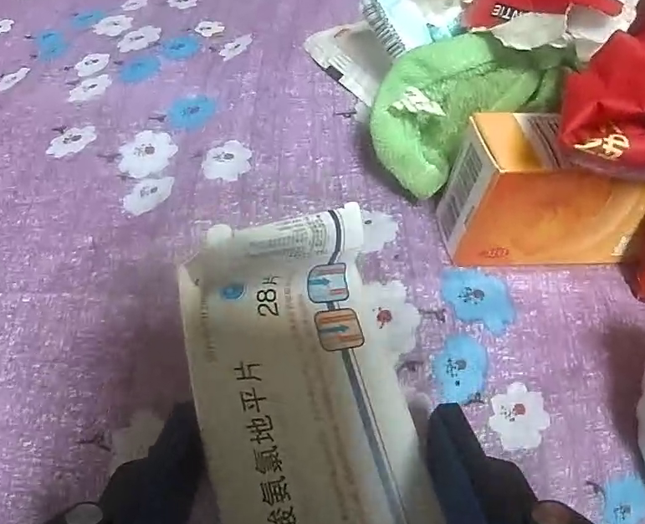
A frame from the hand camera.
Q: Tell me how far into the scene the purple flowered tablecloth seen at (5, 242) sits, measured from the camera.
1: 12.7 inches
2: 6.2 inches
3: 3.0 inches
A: 2
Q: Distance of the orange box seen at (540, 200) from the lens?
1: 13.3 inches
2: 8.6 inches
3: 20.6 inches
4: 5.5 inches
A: 4
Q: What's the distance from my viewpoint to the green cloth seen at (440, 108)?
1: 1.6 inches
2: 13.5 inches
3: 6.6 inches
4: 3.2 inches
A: 3
